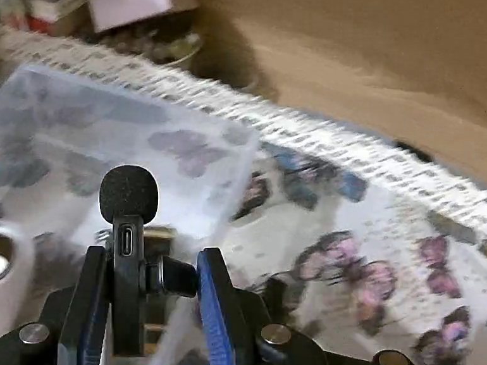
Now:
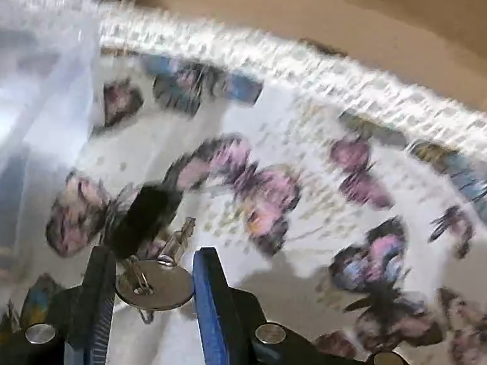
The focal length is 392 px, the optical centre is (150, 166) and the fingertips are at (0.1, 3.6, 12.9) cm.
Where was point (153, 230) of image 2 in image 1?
[282, 313]
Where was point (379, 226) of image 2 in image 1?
[451, 313]
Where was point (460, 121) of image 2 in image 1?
out of view
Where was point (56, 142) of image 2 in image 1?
[196, 225]
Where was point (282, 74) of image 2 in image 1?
[384, 174]
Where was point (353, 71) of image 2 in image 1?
[441, 176]
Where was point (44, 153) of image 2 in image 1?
[185, 234]
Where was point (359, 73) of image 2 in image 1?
[446, 178]
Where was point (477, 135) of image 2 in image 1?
out of view
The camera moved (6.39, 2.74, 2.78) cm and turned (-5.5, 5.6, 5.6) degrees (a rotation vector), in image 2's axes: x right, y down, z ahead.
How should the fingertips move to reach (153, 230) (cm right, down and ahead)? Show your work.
Match in image 1: (282, 313)
Lens distortion: too large to triangulate
Depth by eye: about 19.9 cm
Right of the camera = (x - centre x) * depth / focal length = (153 - 150) * 19.9 / 392 = 0.2 cm
Down from the camera = (y - centre y) * depth / focal length = (230 - 166) * 19.9 / 392 = 3.2 cm
From the fingertips = (right, down, depth) - fingertips = (0.2, 3.2, 19.9) - (0.1, 3.6, 12.9) = (0.1, -0.4, 7.0) cm
Between the fingers? no
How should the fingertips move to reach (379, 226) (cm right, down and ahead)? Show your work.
Match in image 1: (451, 313)
Lens distortion: too large to triangulate
Depth by eye: about 19.7 cm
Right of the camera: about 13.3 cm
Down from the camera: about 3.5 cm
From the fingertips = (right, down, depth) - fingertips = (13.3, 3.5, 19.7) - (0.1, 3.6, 12.9) = (13.2, -0.1, 6.8) cm
Between the fingers? no
